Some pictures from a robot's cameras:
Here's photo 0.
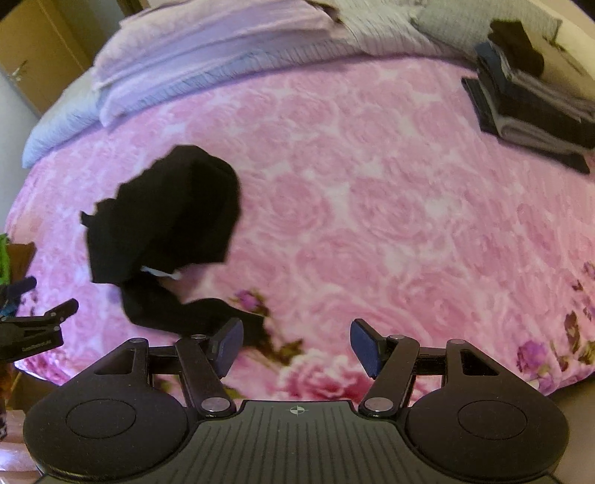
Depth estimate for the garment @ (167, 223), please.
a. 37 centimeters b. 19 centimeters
a
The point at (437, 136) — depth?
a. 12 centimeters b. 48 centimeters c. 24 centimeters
b
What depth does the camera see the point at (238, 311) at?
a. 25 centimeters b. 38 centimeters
b
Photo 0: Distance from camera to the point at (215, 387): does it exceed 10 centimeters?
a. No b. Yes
a
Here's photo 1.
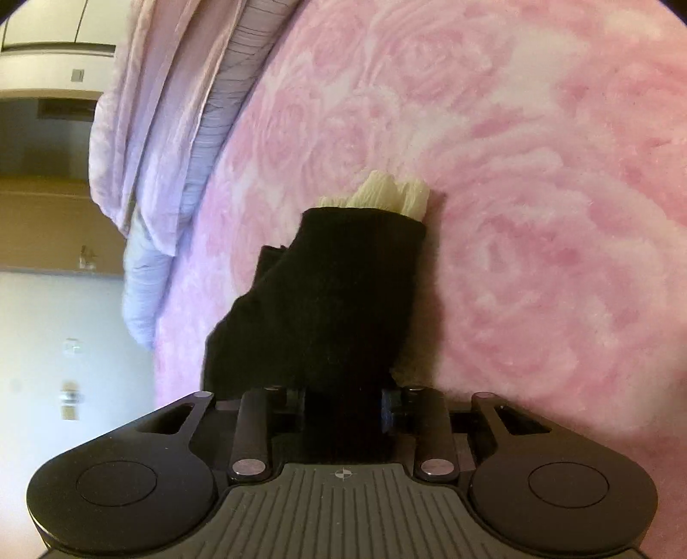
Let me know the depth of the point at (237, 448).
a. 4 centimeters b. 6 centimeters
b
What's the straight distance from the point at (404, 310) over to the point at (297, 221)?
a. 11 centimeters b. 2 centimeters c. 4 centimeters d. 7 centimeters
a
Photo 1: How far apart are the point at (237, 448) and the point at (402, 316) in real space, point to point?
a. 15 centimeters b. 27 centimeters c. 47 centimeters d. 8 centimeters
d
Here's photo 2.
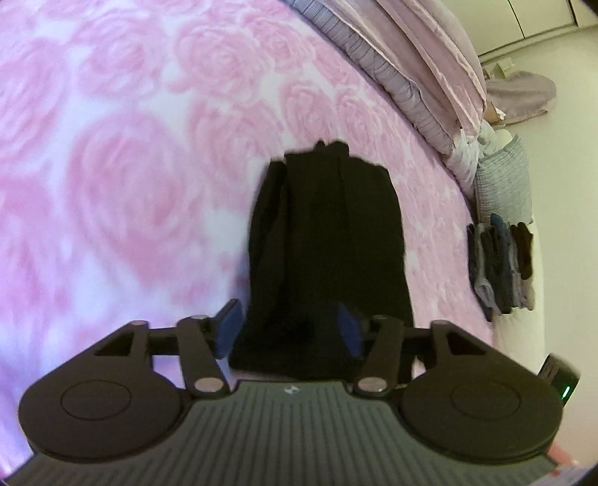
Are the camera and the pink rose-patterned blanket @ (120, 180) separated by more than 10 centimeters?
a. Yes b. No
a
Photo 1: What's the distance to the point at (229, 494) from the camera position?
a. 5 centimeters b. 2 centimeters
a
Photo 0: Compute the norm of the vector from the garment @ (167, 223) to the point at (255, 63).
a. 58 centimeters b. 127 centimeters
a
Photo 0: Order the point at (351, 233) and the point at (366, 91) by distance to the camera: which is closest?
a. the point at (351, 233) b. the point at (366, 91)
a
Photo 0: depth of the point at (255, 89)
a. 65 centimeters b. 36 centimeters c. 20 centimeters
a
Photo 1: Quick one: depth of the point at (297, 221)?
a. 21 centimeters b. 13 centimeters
a
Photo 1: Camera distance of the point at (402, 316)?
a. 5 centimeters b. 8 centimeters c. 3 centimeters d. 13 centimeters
d
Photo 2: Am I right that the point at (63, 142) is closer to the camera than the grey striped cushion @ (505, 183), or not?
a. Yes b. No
a
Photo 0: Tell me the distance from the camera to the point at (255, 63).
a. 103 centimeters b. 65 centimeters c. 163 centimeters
b
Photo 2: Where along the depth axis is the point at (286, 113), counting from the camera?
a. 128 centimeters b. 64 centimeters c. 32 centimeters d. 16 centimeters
c
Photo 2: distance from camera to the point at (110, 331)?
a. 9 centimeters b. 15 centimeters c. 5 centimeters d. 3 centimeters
b
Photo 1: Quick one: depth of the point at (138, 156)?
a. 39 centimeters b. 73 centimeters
a
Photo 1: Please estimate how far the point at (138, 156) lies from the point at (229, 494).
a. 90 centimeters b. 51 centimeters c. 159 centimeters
b
